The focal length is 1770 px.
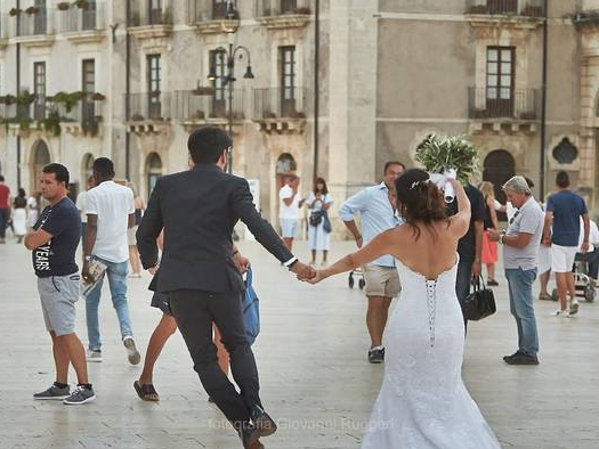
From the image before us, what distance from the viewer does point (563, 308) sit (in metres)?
19.6

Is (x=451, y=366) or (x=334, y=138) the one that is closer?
(x=451, y=366)

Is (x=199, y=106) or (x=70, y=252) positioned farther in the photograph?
(x=199, y=106)

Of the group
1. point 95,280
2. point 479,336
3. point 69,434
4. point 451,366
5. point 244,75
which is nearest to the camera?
point 451,366

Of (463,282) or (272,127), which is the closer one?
(463,282)

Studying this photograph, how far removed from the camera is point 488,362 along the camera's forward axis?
1486 centimetres

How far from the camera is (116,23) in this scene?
50745mm

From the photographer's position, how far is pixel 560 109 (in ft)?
146

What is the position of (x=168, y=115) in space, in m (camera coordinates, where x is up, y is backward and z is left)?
(3.01, -48.66, 3.62)

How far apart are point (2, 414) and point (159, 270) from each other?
230cm

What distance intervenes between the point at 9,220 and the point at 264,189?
815cm

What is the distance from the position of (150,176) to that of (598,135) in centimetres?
1288

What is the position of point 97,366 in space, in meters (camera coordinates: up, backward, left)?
(-1.14, -14.19, 1.62)

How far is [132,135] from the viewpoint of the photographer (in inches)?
1969

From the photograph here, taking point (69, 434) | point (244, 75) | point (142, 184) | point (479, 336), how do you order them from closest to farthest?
point (69, 434) → point (479, 336) → point (244, 75) → point (142, 184)

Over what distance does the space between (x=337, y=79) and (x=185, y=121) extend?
6.02 metres

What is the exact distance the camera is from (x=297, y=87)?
44.8m

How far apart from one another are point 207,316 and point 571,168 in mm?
35623

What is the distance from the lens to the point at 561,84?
4457cm

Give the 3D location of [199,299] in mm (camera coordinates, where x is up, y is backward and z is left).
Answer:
(-402, -9529, 541)

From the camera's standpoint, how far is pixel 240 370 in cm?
955

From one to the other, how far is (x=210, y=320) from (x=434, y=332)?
59.5 inches

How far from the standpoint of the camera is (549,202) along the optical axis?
20.7 m
